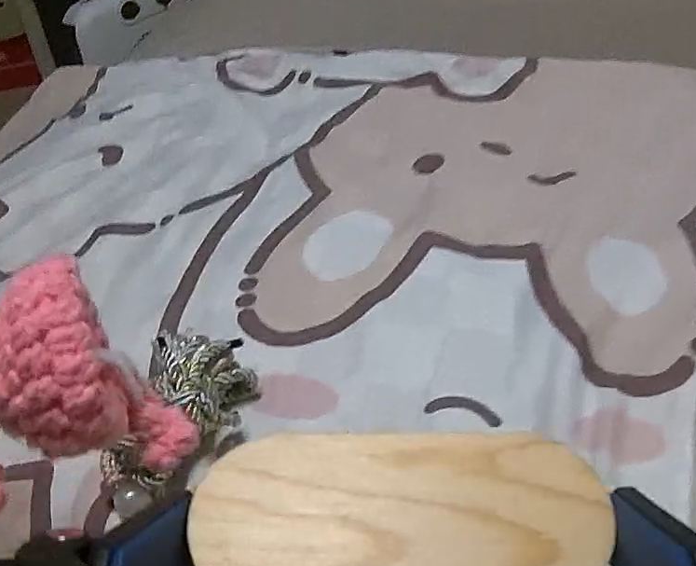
the spot at (429, 100) behind the spot at (660, 402) (depth) (cm) ... 24.3
the spot at (175, 52) behind the spot at (167, 220) (depth) (cm) ... 26.4
the spot at (272, 192) behind the spot at (632, 373) (depth) (cm) ... 16.7
distance between the spot at (272, 192) and the spot at (660, 402) (cm) ... 29.5
the spot at (559, 524) distance from viewpoint (cm) ... 11.6
